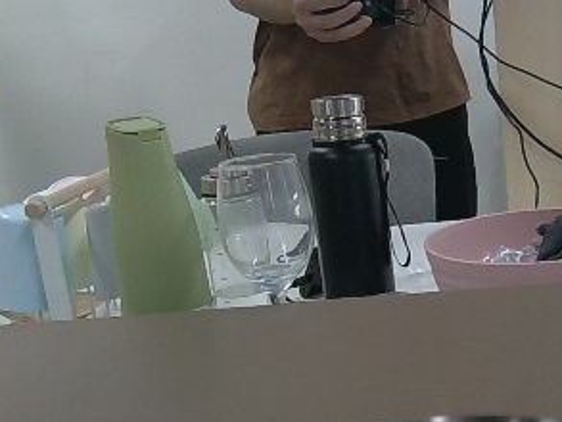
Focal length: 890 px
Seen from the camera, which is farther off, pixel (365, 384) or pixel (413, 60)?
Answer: Pixel (413, 60)
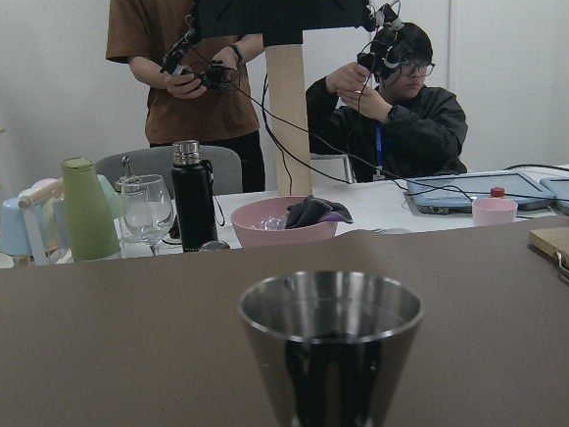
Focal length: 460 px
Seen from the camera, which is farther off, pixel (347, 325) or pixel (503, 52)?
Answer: Pixel (503, 52)
